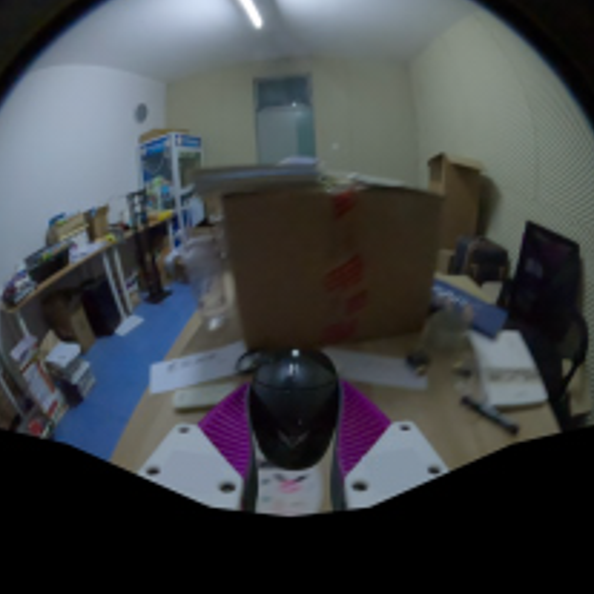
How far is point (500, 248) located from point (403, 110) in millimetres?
2768

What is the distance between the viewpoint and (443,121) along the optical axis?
200.9 cm

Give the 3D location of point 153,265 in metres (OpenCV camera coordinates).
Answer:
(-1.455, -0.313, 2.243)

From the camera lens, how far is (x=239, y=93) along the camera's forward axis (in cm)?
276.3

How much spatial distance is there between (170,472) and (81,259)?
2.13 m

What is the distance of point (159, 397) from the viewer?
39.3 cm

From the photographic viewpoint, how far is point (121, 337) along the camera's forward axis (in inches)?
68.35

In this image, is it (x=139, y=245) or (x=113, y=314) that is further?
(x=139, y=245)

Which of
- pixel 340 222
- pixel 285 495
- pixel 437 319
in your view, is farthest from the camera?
pixel 437 319

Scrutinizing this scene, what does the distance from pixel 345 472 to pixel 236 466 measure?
0.04 meters

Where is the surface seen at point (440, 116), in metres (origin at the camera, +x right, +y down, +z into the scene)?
(1.773, -2.167, 2.029)

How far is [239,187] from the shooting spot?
0.38 metres

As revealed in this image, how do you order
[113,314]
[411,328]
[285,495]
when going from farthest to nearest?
[113,314] → [411,328] → [285,495]

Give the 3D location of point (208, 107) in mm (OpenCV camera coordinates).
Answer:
(-1364, -2931, 2869)

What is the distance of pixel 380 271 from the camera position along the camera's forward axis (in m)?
0.45

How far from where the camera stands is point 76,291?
1511mm

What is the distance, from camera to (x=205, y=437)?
0.09 m

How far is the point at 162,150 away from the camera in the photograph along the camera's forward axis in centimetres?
254.4

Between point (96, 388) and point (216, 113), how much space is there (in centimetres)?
385.4

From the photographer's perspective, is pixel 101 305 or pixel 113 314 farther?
pixel 113 314

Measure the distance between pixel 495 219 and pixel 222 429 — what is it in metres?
2.42

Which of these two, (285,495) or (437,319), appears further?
(437,319)

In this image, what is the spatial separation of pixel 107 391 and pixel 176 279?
5.824 feet
